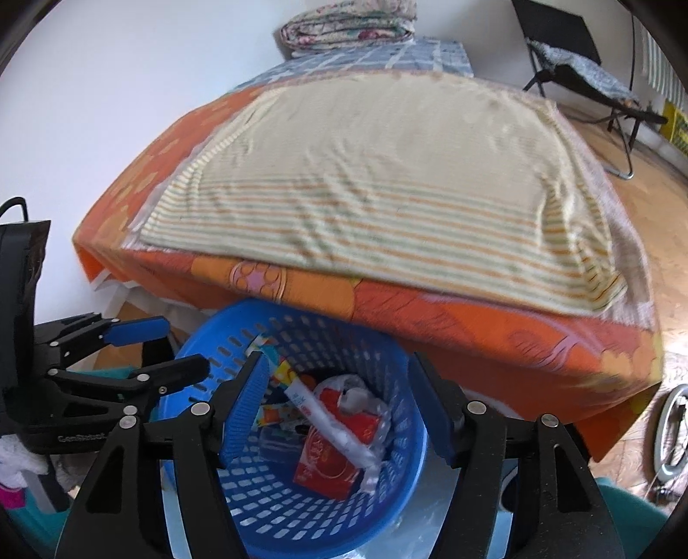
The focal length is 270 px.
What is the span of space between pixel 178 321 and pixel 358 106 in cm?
62.5

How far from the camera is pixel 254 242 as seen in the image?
21.9cm

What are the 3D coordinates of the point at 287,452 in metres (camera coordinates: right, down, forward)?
(-0.078, 0.241, 0.311)

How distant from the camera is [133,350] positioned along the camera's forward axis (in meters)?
0.56

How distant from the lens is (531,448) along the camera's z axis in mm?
55

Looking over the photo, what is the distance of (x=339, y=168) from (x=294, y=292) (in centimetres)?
13.4

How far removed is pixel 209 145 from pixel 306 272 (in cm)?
32.5

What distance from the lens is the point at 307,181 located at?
0.24 metres

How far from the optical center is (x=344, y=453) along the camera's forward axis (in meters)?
0.26

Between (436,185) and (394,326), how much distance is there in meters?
0.13

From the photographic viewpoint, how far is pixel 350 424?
27.8 cm

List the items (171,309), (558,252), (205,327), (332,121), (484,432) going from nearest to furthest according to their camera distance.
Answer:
(484,432) < (558,252) < (205,327) < (332,121) < (171,309)

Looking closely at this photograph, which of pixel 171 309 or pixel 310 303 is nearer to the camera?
pixel 310 303

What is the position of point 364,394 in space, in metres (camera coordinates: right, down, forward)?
(0.026, 0.143, 0.309)

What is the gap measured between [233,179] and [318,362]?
0.896 ft

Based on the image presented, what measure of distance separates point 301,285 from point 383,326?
65 mm

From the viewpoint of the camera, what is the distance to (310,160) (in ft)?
0.86

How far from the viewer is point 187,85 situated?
0.71m

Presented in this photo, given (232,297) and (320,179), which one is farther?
(232,297)

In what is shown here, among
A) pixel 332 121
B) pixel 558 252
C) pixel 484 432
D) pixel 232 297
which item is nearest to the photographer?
pixel 484 432

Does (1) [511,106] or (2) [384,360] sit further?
(1) [511,106]

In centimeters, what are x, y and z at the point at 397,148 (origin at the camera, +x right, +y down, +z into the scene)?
(5.6, -13.6, 25.1)

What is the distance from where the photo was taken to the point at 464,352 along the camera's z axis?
15.5cm
